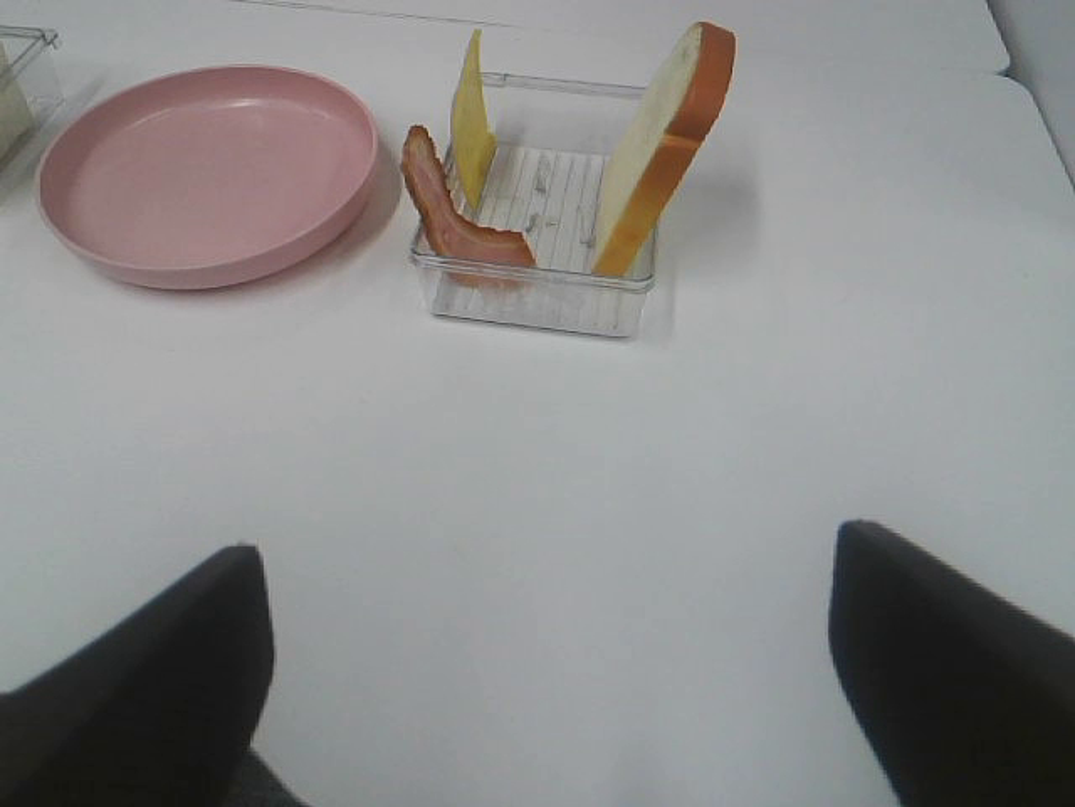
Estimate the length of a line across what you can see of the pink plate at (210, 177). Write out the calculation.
True span ≈ 19.8 cm
Edge pixels: (43, 211), (377, 144)
Apparent span = √((377 - 43)² + (211 - 144)²) = 341 px
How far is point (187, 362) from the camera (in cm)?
45.8
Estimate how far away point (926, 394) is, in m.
0.45
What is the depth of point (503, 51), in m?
0.67
